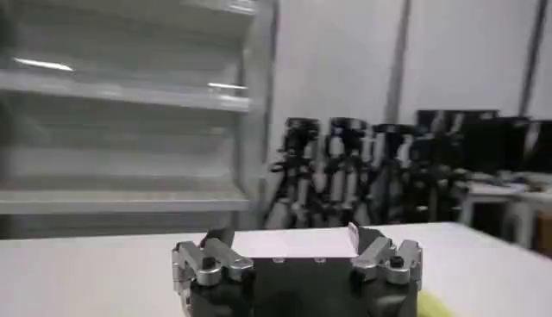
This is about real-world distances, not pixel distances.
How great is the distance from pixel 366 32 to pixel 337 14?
0.233 meters

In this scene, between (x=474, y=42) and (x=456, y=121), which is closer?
(x=456, y=121)

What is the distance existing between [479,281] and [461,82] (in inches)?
82.07

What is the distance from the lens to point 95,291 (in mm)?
355

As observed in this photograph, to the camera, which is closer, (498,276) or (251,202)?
(498,276)

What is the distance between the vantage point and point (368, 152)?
162.5 centimetres

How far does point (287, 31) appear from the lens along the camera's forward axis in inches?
63.13

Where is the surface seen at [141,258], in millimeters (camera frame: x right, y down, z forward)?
(-212, 152, 444)

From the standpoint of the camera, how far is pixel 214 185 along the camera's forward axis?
1217 mm

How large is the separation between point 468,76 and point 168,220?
2.281 m

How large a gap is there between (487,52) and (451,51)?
360 mm

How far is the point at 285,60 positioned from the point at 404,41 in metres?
0.886

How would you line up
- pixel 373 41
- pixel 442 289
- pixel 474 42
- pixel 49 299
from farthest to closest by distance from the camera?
pixel 474 42 > pixel 373 41 > pixel 442 289 > pixel 49 299

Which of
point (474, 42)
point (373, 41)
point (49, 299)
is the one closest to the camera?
point (49, 299)

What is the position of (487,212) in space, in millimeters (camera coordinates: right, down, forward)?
(1146, 273, 1533)

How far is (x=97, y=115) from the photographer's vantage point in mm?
1183

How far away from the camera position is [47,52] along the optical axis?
44.46 inches

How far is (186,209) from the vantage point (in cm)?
96.4

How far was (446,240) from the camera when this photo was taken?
2.121 ft

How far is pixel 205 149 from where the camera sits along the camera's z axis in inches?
52.85

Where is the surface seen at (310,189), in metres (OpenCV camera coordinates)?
(0.133, 0.112, 1.148)

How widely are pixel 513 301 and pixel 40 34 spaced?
1.622 metres

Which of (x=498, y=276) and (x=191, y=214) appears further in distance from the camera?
(x=191, y=214)
